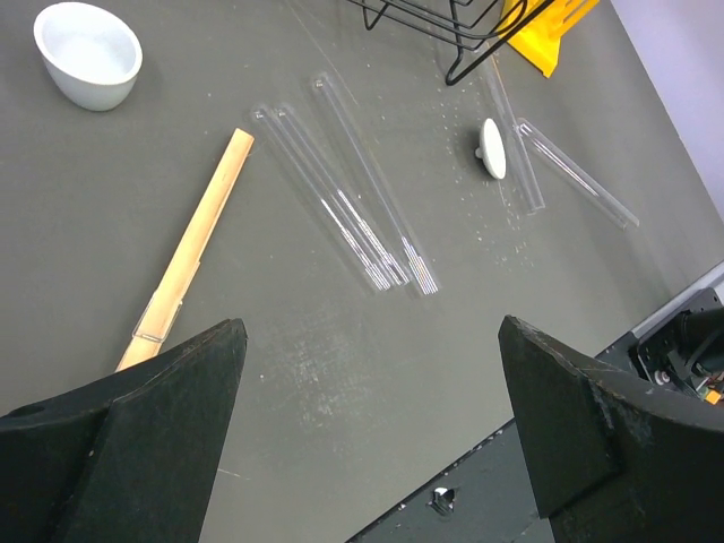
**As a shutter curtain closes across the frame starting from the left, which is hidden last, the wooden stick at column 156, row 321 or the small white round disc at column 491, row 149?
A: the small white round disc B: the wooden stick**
A

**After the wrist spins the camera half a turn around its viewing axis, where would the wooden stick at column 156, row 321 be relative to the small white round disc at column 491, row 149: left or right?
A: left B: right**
B

